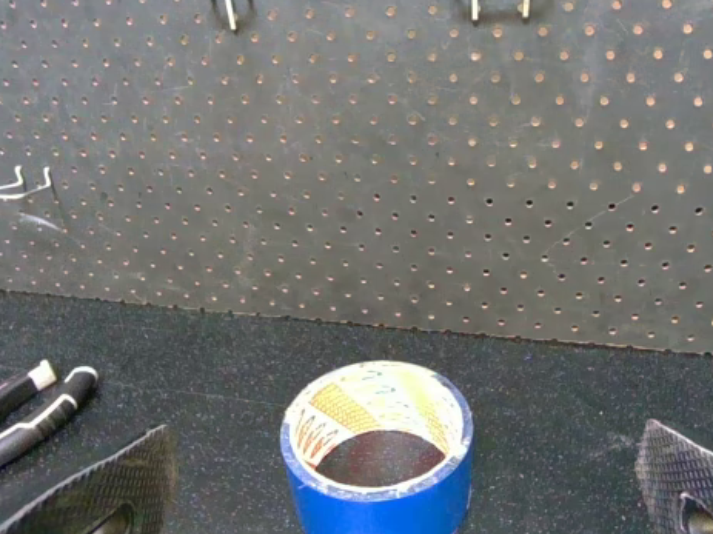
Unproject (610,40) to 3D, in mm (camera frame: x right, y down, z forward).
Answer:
(144, -129, 274)

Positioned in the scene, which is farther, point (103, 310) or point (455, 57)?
point (103, 310)

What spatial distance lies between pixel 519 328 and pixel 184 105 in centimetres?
28.9

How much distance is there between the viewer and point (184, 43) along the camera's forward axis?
0.35m

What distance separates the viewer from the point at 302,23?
32.4 cm

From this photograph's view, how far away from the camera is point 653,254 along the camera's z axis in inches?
12.28

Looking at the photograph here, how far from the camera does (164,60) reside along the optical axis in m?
0.36

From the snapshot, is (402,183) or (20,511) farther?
(402,183)

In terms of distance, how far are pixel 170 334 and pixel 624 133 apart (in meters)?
0.36

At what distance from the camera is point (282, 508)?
26.5 centimetres

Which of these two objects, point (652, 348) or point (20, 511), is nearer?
point (20, 511)

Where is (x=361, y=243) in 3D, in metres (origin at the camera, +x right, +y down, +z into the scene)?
(0.004, -0.017, 0.373)

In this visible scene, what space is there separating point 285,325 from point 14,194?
0.836 feet

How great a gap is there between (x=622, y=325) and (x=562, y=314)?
0.04 meters

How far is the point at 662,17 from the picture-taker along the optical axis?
10.33 inches

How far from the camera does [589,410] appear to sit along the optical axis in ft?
0.97

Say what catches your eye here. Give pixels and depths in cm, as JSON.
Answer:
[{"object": "blue tape roll", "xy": [376, 453], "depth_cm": 28.8}]

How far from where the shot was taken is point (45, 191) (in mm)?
439
